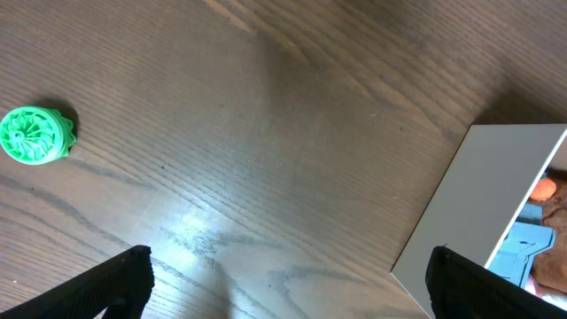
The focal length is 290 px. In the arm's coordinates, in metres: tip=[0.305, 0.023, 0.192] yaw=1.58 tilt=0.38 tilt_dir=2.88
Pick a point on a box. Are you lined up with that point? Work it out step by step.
Box: pixel (507, 153)
Going straight down, the gripper lands at: (263, 175)
Offset right in the image ~ 0.208 m
Offset up in the image ~ 0.027 m
Image right, in the arm's axes = (cos(yaw), sin(yaw)) = (cos(1.58), sin(1.58)) = (-0.009, 1.000)
Image up, in the arm's axes = (-sin(yaw), cos(yaw)) = (-1.000, -0.009)
Move = offset right * image right + offset up * image up = 0.208 * (-0.009, 1.000) + 0.027 * (-1.000, -0.009) = (-0.029, 0.208) m
Target = tip + move = (0.305, 0.023) + (-0.029, 0.208) = (0.276, 0.231) m
Length of the move = sqrt((-0.029)**2 + 0.208**2) = 0.210 m
Lined up (within 0.02 m)? 0.210 >= 0.02, so no
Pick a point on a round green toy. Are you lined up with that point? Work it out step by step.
Round green toy: pixel (38, 137)
Going straight down, the gripper lands at: (263, 175)
Offset right in the image ~ -0.199 m
Offset up in the image ~ 0.039 m
Image right, in the arm's axes = (cos(yaw), sin(yaw)) = (cos(1.58), sin(1.58)) = (-0.009, 1.000)
Image up, in the arm's axes = (-sin(yaw), cos(yaw)) = (-1.000, -0.009)
Move = offset right * image right + offset up * image up = -0.199 * (-0.009, 1.000) + 0.039 * (-1.000, -0.009) = (-0.037, -0.199) m
Target = tip + move = (0.305, 0.023) + (-0.037, -0.199) = (0.268, -0.176) m
Length of the move = sqrt((-0.037)**2 + (-0.199)**2) = 0.202 m
Lined up (within 0.02 m)? 0.202 >= 0.02, so no
